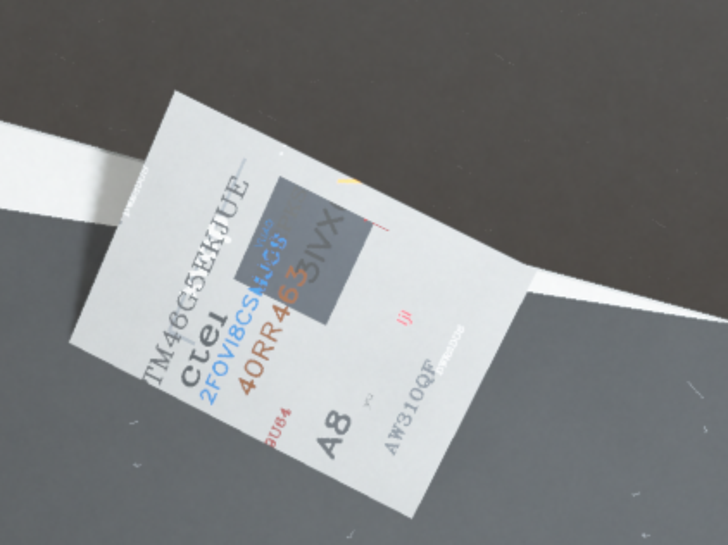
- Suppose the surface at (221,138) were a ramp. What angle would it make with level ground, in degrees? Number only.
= 36
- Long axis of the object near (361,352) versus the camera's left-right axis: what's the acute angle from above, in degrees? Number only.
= 27
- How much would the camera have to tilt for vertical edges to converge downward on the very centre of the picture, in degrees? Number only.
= 23
